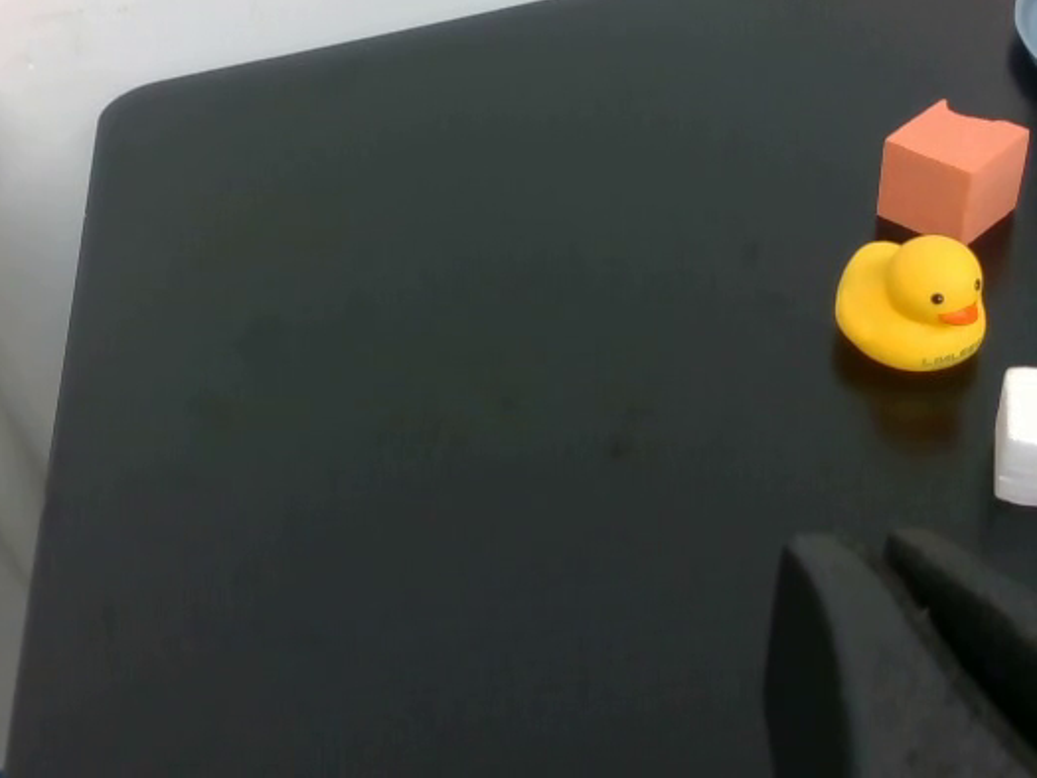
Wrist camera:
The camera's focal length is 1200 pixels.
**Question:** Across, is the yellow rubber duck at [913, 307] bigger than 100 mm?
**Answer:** no

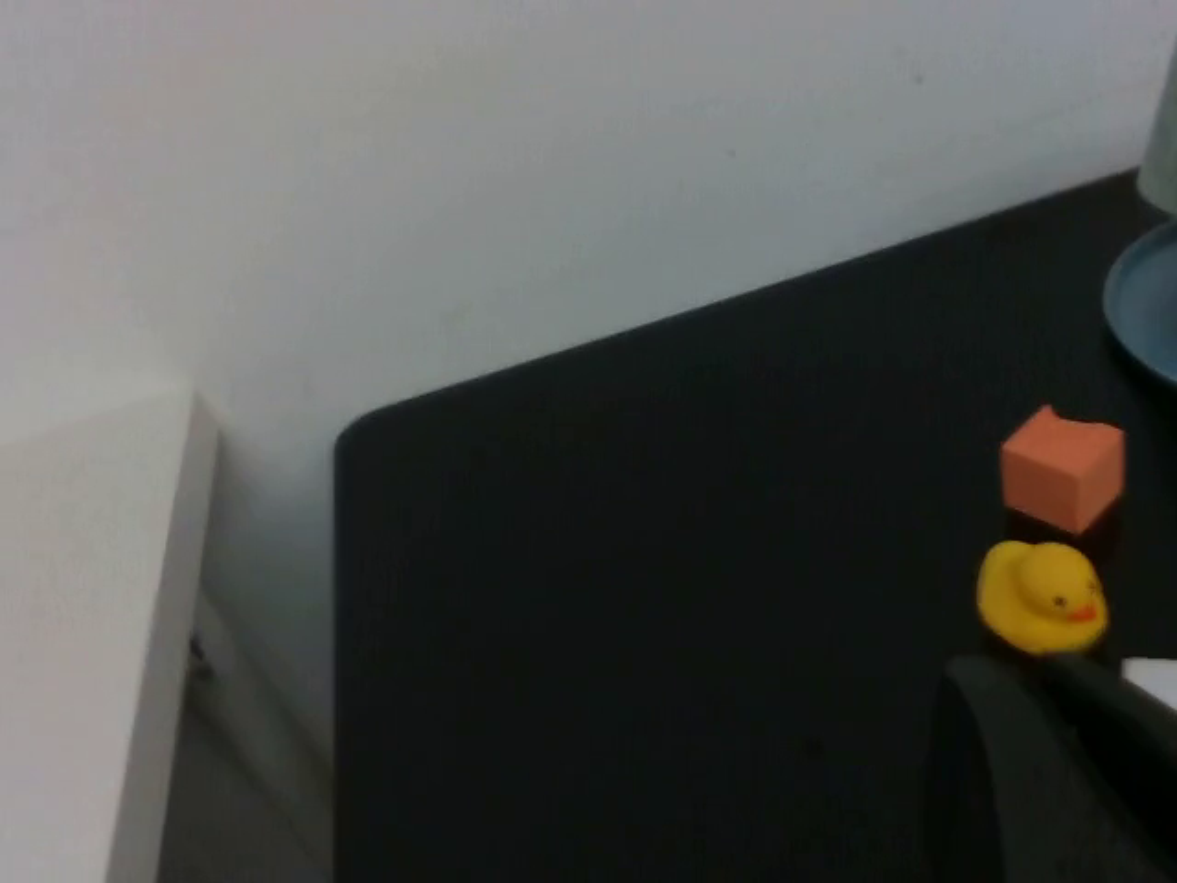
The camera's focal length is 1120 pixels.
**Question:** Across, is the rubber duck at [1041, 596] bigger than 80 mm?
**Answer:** no

